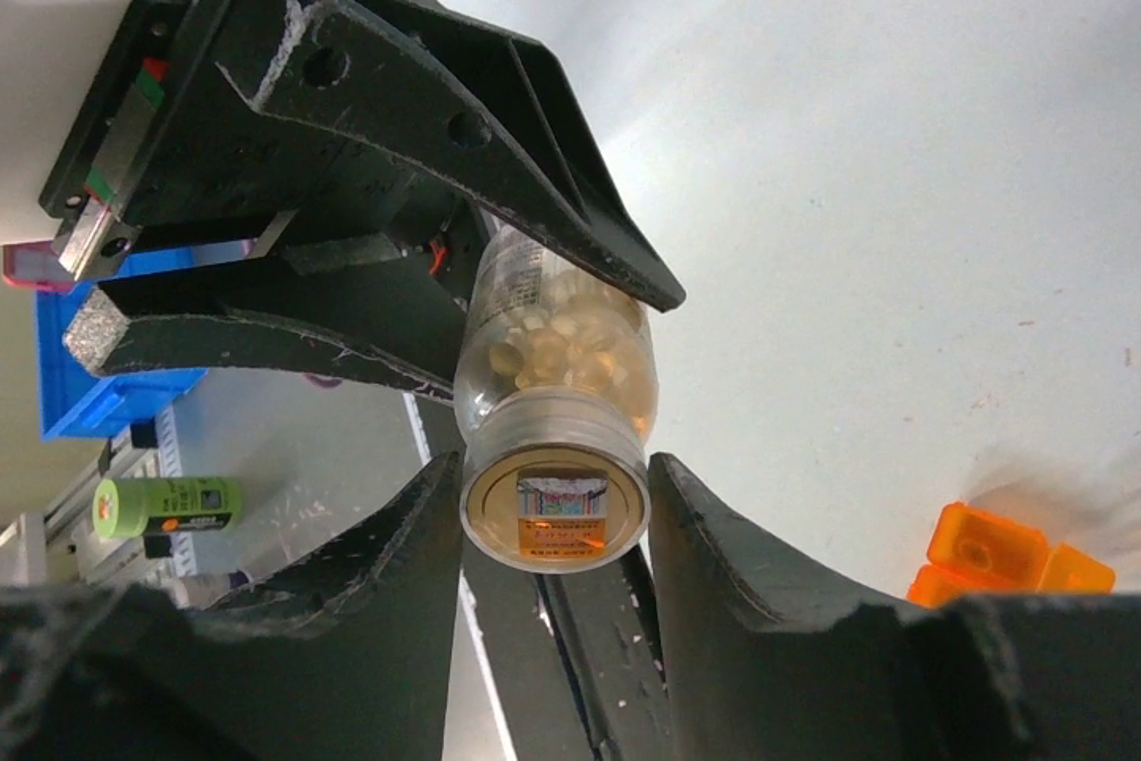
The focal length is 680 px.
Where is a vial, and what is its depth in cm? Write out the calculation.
Pixel: (553, 381)
Edges: (455, 395), (655, 409)
Apparent size = √((655 − 455)² + (409 − 395)²) = 200 px
True size ≈ 4.7 cm
Depth = focal length × true size / apparent size = 680 × 4.7 / 200 = 16.0 cm
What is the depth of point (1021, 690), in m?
0.032
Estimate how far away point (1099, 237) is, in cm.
28.1
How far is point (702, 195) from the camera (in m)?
0.389
